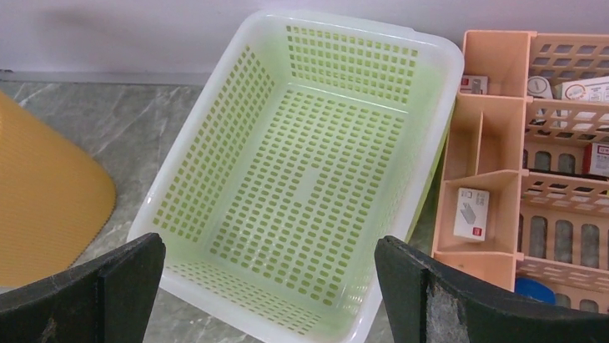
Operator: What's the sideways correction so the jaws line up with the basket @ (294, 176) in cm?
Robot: Right 2.1 cm
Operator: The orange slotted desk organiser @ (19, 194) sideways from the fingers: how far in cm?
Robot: Left 28.4 cm
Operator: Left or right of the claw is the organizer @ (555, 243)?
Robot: Right
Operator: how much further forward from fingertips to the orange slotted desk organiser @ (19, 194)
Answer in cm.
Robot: 17.3 cm
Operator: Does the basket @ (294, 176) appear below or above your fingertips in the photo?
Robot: Above
